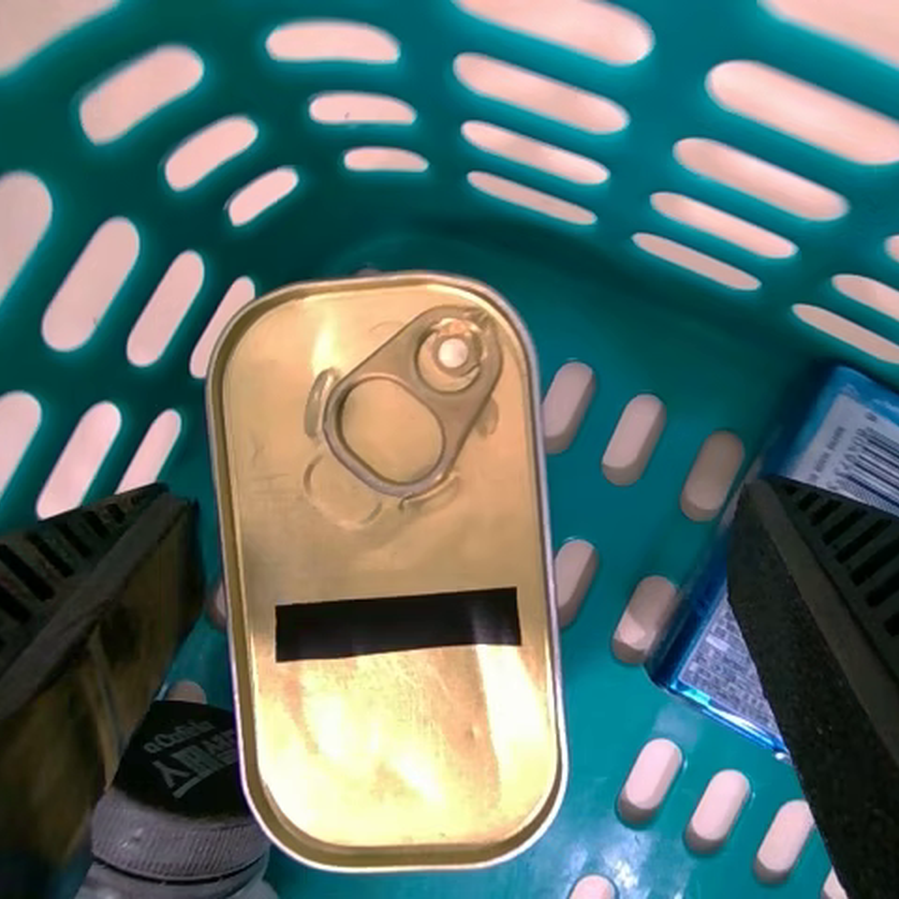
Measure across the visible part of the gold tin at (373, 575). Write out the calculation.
Actual span ≈ 5.6 cm
Edges: (226, 587), (549, 561)
Span in the image = √((549 - 226)² + (587 - 561)²) = 324 px
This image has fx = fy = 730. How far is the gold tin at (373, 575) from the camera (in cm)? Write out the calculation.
Depth = focal length × actual span / span in the image = 730 × 5.6 / 324 = 12.6 cm
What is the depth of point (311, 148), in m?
0.130
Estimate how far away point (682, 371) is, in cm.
16.8
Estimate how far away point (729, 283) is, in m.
0.143
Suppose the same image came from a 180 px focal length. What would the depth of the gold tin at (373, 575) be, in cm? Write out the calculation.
Depth = focal length × actual span / span in the image = 180 × 5.6 / 324 = 3.1 cm
